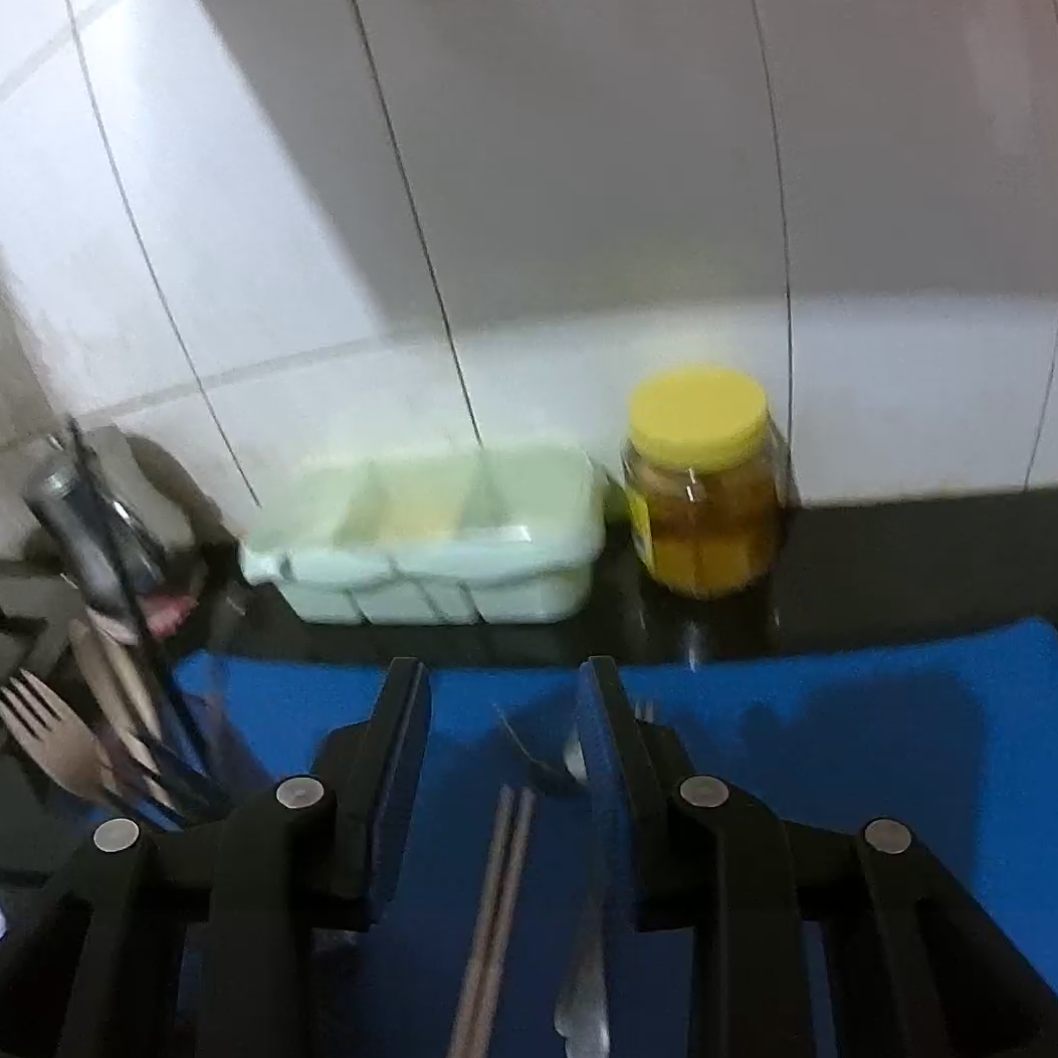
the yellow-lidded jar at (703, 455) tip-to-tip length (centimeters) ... 12.8
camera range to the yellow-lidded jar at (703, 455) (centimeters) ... 28.5
